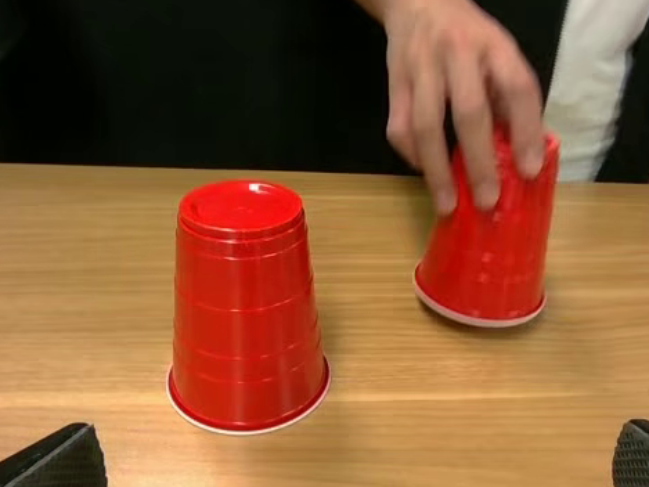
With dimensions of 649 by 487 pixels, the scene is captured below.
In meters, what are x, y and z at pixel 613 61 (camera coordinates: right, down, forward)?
(0.333, -0.210, 0.613)

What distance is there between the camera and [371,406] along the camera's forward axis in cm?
30.6

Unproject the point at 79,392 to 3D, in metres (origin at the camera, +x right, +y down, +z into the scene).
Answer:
(-0.139, 0.085, 0.309)

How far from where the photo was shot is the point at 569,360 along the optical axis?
347 mm

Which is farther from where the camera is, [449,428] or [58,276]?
[58,276]

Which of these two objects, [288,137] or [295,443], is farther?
[288,137]

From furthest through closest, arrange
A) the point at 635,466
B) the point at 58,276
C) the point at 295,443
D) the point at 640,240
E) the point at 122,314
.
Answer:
1. the point at 640,240
2. the point at 58,276
3. the point at 122,314
4. the point at 295,443
5. the point at 635,466

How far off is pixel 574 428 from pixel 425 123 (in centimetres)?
19.4

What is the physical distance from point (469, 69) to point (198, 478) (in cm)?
26.0

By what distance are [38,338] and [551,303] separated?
1.187 ft

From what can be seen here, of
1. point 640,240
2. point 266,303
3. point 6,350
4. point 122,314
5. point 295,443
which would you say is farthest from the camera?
point 640,240

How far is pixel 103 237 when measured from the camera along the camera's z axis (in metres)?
0.469

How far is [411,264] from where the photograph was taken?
17.69 inches

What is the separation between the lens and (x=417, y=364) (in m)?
0.339

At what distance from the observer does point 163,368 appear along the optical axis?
12.93 inches

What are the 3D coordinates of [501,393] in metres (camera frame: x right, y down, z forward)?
(0.107, 0.091, 0.318)

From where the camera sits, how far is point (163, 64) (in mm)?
615

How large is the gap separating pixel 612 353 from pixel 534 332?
5.2 cm

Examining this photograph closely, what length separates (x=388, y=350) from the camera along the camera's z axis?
13.81 inches

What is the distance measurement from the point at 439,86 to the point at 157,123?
421 millimetres

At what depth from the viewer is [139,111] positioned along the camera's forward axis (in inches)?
25.11

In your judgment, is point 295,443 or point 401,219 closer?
point 295,443

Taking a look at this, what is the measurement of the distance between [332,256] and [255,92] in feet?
0.886
